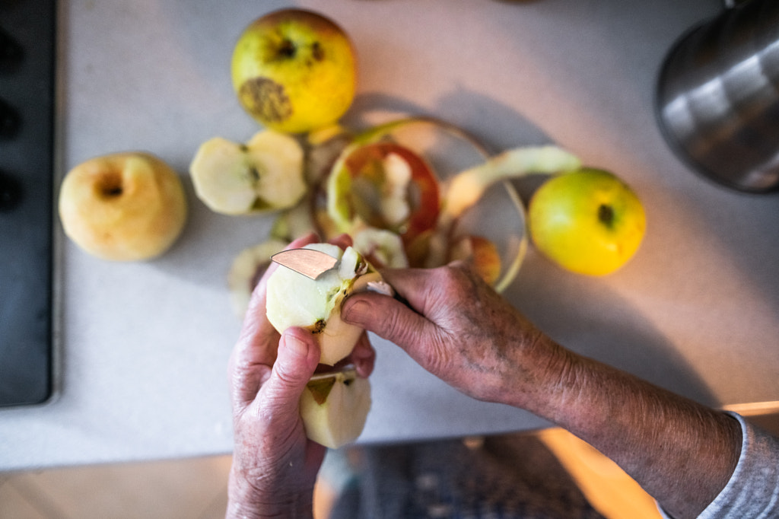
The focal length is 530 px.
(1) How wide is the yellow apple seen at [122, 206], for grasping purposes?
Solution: The yellow apple seen at [122, 206]: about 77mm.
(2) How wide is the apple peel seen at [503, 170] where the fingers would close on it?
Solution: It's about 17mm across.
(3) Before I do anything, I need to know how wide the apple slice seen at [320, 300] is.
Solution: Something like 49mm.
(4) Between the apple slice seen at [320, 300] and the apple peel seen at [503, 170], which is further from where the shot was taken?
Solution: My answer is the apple peel.
